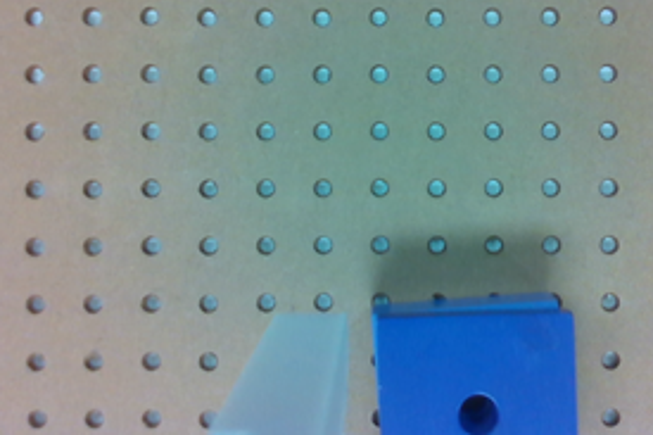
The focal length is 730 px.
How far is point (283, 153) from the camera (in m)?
0.326
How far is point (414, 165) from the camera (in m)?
0.326
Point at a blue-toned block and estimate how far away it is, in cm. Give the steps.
Position in the image: (476, 364)
Opposite edges: (376, 363), (575, 363)
Apparent size = 575 - 376 = 199 px
True size: about 8.0 cm
Depth = focal length * true size / apparent size = 730 * 8.0 / 199 = 29.3 cm
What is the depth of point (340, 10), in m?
0.326
